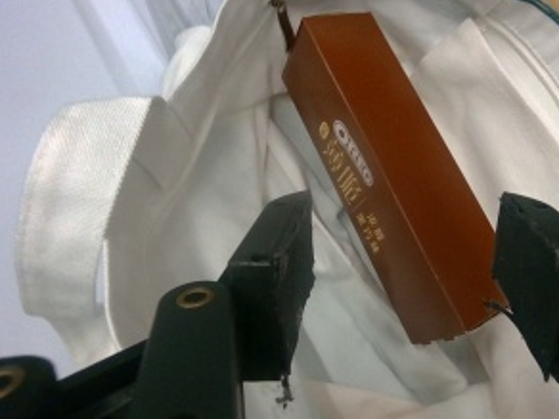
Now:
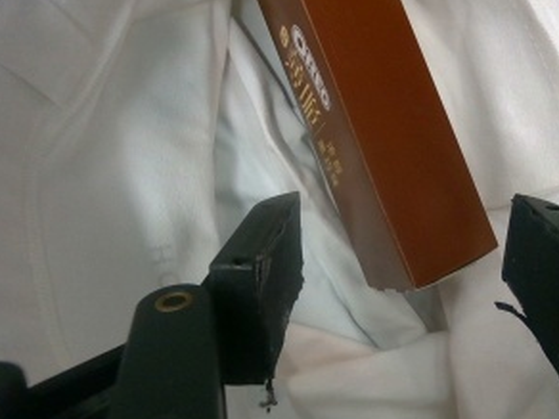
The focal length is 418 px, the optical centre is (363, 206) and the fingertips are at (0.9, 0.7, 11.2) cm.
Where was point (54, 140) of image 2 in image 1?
[155, 221]
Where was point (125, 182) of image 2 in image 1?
[199, 259]
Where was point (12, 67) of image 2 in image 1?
[145, 162]
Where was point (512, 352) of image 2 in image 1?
[555, 394]
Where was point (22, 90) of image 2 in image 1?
[146, 180]
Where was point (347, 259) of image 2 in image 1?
[388, 321]
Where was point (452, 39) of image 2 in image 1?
[455, 125]
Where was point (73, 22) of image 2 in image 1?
[183, 126]
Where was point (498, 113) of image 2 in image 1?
[504, 182]
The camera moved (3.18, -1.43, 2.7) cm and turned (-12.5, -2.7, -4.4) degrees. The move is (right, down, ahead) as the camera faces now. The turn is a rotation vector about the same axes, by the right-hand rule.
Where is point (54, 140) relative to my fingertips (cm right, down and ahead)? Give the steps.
Same point in image 1: (155, 221)
Lens distortion: small
With the camera's turn undone = (155, 221) rotated by (12.5, 2.7, 4.4) degrees = (178, 114)
Shift in x = 178 - 54 = 124 px
Pixels from centre = 178 - 363 = -185 px
Depth = (focal length * move right - pixels from centre * move ahead) / shift = (418 * 3.18 - (-185) * 2.7) / 124 = (1329.24 - (-499.5)) / 124 = 1828.74 / 124 = 14.7 cm
Right of the camera ~ -11.0 cm
Down from the camera ~ -2.4 cm
From the fingertips = (right, down, depth) - fingertips = (-11.0, -2.4, 14.7) - (0.9, 0.7, 11.2) = (-11.9, -3.1, 3.5) cm
Would the fingertips close on that exact spot? no
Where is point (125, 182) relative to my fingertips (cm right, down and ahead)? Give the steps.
Same point in image 1: (199, 259)
Lens distortion: small
With the camera's turn undone = (199, 259) rotated by (12.5, 2.7, 4.4) degrees = (221, 156)
Shift in x = 221 - 125 = 96 px
Pixels from centre = 221 - 363 = -142 px
Depth = (focal length * move right - pixels from centre * move ahead) / shift = (418 * 3.18 - (-142) * 2.7) / 96 = (1329.24 - (-383.4)) / 96 = 1712.64 / 96 = 17.8 cm
Right of the camera = (x - centre x) * depth / focal length = (125 - 363) * 17.8 / 418 = -10.1 cm
Down from the camera = (y - centre y) * depth / focal length = (182 - 206) * 17.8 / 418 = -1.0 cm
From the fingertips = (right, down, depth) - fingertips = (-10.1, -1.0, 17.8) - (0.9, 0.7, 11.2) = (-11.0, -1.7, 6.6) cm
Would the fingertips close on that exact spot? no
